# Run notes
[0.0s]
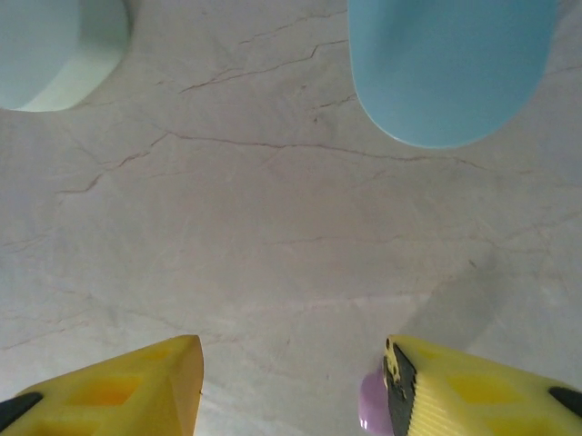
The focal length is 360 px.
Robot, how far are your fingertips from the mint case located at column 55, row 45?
~11.5 centimeters
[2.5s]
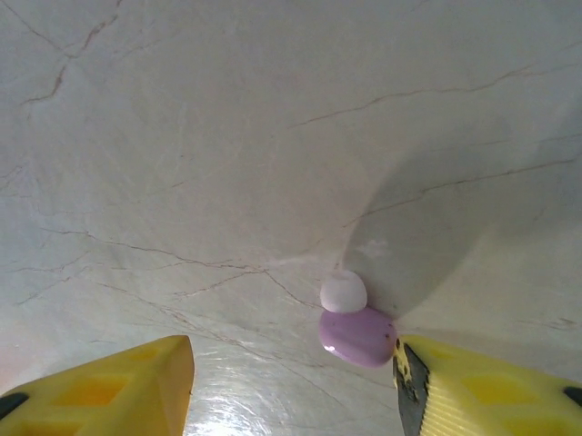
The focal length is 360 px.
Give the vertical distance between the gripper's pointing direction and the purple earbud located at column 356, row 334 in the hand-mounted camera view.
0.2 centimeters up
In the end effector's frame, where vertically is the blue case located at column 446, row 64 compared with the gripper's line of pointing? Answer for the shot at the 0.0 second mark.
6.9 centimeters up
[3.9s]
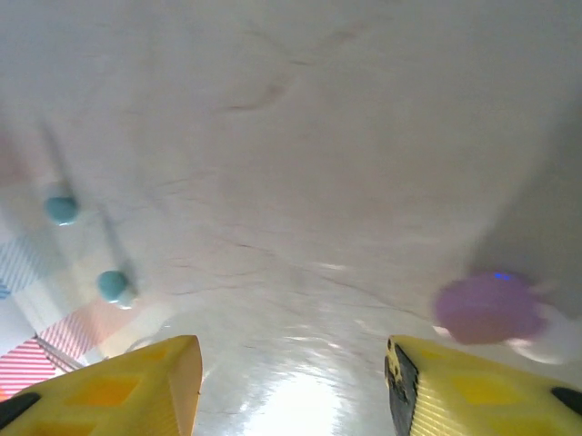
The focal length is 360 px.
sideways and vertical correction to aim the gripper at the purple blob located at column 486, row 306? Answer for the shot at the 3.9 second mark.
4.7 centimeters to the right and 1.5 centimeters up
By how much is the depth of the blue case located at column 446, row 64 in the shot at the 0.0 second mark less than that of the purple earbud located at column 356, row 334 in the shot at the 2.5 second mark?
2.1 centimeters
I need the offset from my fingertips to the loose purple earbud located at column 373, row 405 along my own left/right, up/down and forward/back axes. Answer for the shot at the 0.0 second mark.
2.9 centimeters to the right, 4.1 centimeters down and 1.5 centimeters forward
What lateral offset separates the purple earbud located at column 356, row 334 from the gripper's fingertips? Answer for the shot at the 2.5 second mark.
1.7 centimeters to the right
